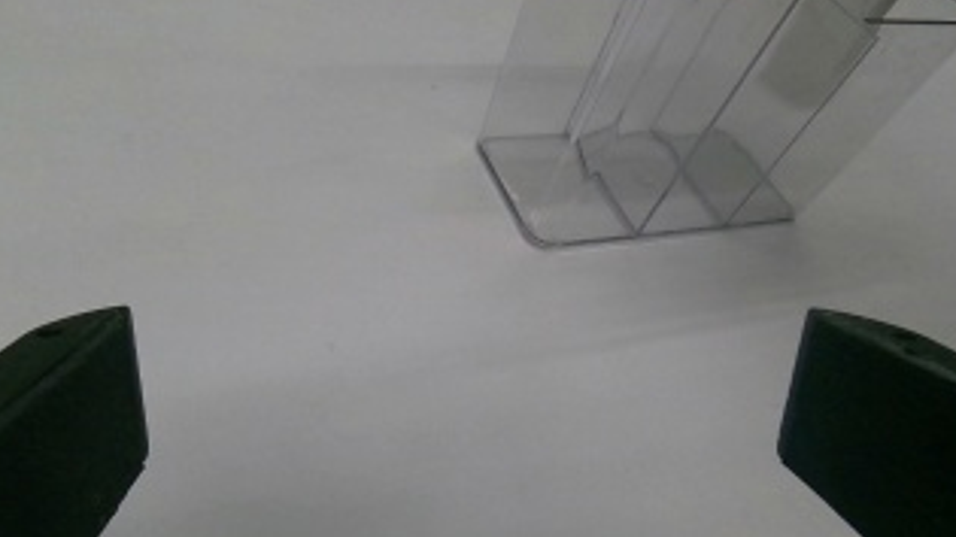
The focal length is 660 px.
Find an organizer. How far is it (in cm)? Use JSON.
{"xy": [705, 77], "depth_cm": 18.1}
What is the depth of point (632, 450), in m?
0.19
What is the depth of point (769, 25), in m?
0.17
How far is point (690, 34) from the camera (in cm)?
16.7
